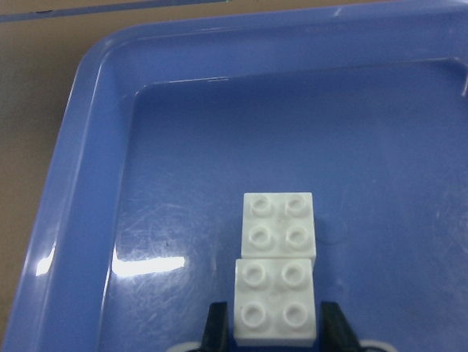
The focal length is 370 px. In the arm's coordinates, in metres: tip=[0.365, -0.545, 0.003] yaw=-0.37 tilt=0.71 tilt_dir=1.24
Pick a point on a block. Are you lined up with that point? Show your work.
Block: pixel (273, 288)
Where the gripper would land if it went straight down: (273, 324)
Error right in the image ~ 0.000 m
Error up in the image ~ 0.010 m
Image right, in the arm's axes = (cos(yaw), sin(yaw)) = (cos(-0.37), sin(-0.37)) = (0.932, -0.362)
Image up, in the arm's axes = (-sin(yaw), cos(yaw)) = (0.362, 0.932)
Move = error right * image right + error up * image up = 0.000 * (0.932, -0.362) + 0.010 * (0.362, 0.932) = (0.004, 0.009) m
New position = tip + move = (0.365, -0.545) + (0.004, 0.009) = (0.369, -0.536) m
Distance to move = sqrt(0.004**2 + 0.009**2) = 0.010 m
Lined up (within 0.02 m)? 0.010 < 0.02, so yes
